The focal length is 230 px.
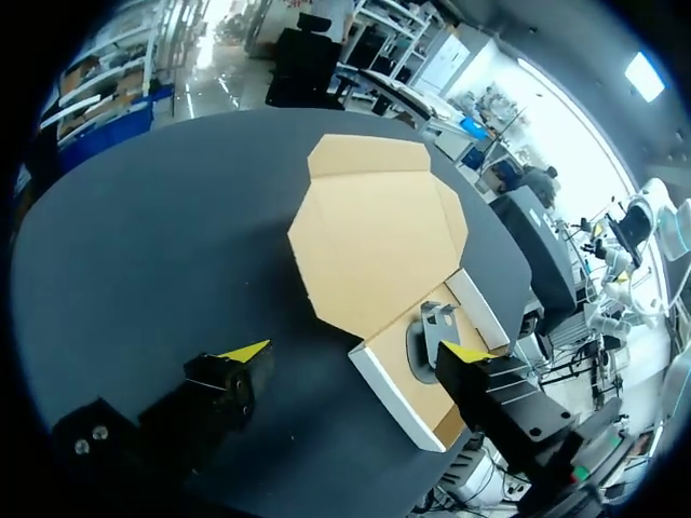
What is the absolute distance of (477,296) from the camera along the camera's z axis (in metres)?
0.30

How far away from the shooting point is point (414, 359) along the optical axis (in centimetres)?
24.2

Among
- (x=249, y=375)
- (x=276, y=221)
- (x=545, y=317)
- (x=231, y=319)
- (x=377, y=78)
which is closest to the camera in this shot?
(x=249, y=375)

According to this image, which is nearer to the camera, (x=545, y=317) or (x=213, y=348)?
(x=213, y=348)

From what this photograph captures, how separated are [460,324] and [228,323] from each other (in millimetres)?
298

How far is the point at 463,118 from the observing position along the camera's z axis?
1447 millimetres

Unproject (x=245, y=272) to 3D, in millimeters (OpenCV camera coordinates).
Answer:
(-113, 6, 215)

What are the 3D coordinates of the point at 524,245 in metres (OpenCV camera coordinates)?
(0.844, -0.107, 0.910)

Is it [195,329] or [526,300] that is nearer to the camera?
[195,329]

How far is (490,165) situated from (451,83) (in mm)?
1726

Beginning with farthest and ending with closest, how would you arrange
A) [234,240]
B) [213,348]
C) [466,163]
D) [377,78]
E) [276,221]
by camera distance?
[466,163]
[377,78]
[276,221]
[234,240]
[213,348]

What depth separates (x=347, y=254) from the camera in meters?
0.18

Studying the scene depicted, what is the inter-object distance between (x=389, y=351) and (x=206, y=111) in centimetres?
241.4

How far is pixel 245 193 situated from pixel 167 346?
207 mm

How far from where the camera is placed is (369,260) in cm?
20.0

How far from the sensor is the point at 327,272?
170mm

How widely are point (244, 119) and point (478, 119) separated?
15.035 feet

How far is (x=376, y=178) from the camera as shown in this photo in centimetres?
21.6

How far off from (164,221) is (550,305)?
146.7 centimetres

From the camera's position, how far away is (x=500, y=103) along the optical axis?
2.86 m

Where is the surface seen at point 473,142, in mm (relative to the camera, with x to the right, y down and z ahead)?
(1124, -1185, 1727)

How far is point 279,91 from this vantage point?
1.09 m

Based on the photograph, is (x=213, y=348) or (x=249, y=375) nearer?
(x=249, y=375)
